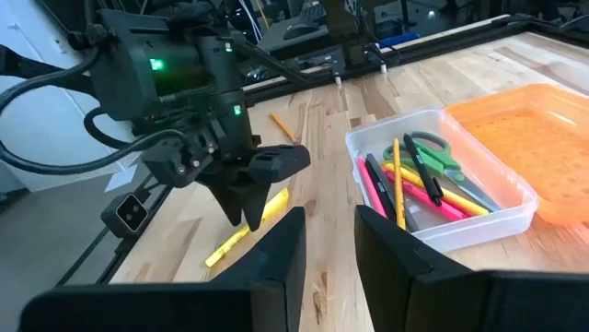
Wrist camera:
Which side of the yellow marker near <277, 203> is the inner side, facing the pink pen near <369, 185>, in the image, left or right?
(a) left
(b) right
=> (b) right
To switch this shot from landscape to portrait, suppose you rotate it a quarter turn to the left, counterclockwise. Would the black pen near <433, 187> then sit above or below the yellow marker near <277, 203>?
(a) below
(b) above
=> (b) above
